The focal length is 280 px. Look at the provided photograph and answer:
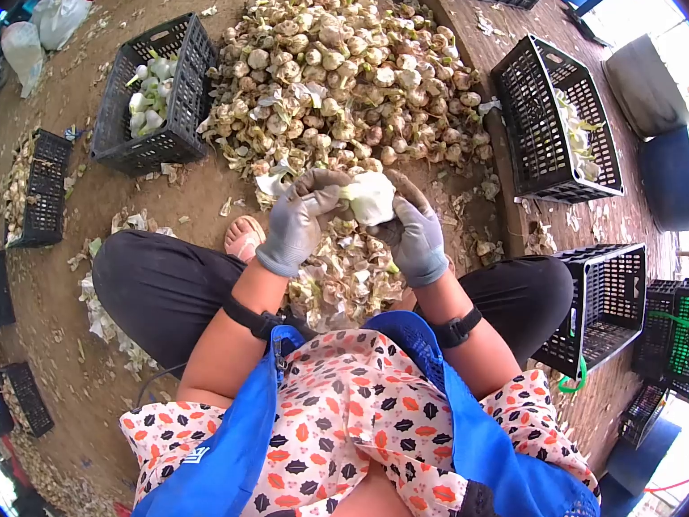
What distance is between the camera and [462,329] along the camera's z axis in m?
0.325

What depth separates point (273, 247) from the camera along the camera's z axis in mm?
310

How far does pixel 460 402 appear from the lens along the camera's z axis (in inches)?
8.22

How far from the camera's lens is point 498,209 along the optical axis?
0.790 meters

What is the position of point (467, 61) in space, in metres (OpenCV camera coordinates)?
(0.394, -0.631, 0.644)

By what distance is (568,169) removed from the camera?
0.445 meters

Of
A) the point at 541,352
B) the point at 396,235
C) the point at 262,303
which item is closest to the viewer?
the point at 262,303

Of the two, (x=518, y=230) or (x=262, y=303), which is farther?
(x=518, y=230)

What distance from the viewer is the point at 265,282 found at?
1.040ft

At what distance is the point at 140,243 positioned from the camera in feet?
0.967

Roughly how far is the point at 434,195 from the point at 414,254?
47.4cm

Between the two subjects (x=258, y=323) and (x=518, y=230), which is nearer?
(x=258, y=323)

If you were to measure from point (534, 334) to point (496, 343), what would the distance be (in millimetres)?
84

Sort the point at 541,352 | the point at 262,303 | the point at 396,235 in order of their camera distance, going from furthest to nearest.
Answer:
the point at 541,352, the point at 396,235, the point at 262,303

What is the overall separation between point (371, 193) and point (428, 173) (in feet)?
1.672

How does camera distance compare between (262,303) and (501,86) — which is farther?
(501,86)

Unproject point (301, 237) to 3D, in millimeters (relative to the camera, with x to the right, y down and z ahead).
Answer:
(-48, -24, 308)

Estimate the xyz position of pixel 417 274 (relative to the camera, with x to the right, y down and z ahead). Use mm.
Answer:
(95, 20, 349)

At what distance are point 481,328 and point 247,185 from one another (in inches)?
25.84

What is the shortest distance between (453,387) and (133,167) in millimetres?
961

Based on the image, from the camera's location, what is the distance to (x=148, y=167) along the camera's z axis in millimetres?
662

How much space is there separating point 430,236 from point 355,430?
24.2 cm

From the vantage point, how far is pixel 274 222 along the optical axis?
308mm
